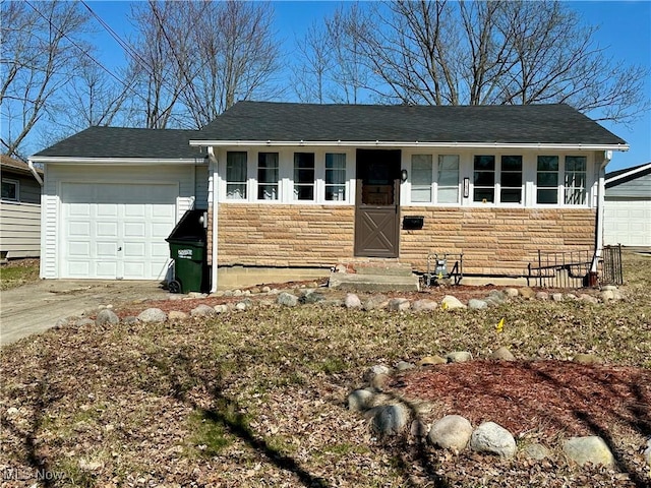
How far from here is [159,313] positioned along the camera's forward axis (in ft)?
24.0

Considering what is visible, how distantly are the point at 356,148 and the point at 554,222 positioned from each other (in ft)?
13.4

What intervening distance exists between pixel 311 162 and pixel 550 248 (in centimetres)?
494

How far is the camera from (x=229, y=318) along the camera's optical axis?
731cm

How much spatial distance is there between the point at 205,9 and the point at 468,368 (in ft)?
81.6

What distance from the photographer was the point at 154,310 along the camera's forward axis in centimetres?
736

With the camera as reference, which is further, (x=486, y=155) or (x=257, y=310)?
(x=486, y=155)

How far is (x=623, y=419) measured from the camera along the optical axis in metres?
3.46

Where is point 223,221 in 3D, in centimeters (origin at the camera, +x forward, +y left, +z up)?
(1102, 204, 46)

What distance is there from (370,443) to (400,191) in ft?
25.7

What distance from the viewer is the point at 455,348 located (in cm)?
573

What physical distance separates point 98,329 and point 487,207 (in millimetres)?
7367

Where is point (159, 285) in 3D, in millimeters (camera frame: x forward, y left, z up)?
(12289, 3694, -915)

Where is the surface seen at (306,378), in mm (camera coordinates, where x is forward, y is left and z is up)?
(4816, 164, -1173)

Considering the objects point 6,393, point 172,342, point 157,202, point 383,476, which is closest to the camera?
point 383,476

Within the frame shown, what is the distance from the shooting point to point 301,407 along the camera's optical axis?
4.16 meters

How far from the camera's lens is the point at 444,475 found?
120 inches

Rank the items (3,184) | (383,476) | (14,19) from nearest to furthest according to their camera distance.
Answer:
(383,476)
(3,184)
(14,19)

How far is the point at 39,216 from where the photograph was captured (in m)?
17.3

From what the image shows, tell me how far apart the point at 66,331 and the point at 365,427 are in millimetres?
4602

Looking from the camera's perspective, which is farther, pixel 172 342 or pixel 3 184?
pixel 3 184

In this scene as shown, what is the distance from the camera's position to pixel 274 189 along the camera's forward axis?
11.1 meters

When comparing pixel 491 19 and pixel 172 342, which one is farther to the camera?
pixel 491 19
